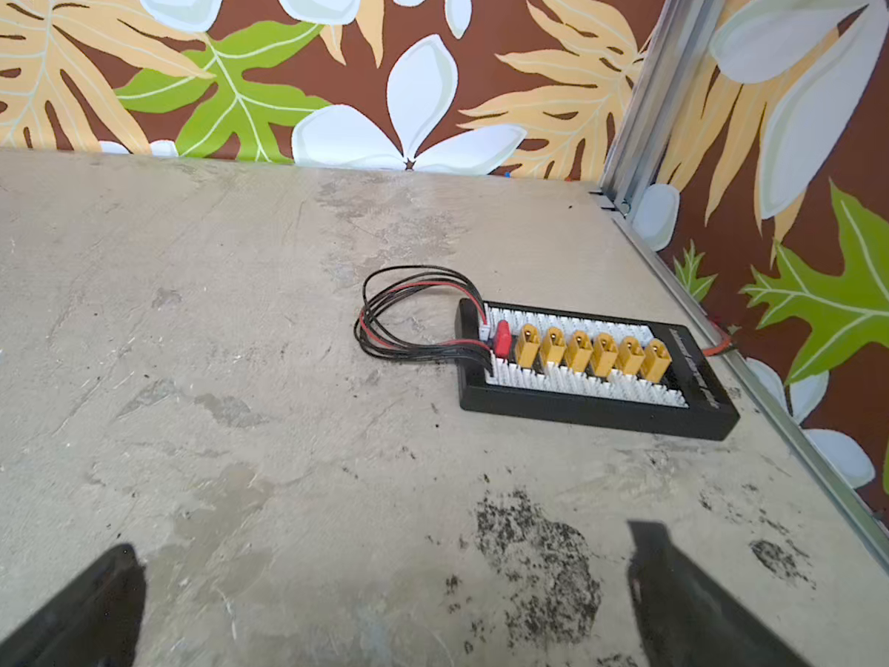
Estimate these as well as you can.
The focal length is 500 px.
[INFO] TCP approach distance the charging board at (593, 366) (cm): 16.4
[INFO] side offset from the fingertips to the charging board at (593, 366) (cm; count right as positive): 11.2
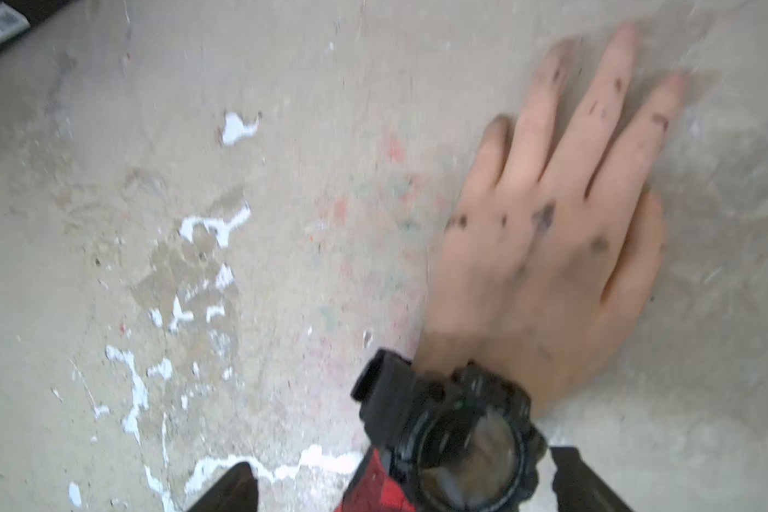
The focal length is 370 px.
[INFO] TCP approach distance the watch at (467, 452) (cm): 2.7
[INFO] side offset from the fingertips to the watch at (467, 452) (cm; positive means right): 2.1
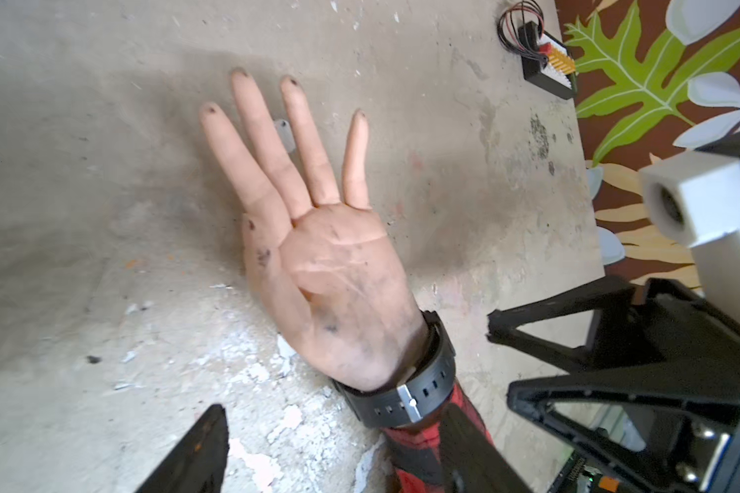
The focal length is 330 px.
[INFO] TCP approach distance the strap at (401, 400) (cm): 5.7
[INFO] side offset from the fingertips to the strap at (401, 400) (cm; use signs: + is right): 3.3
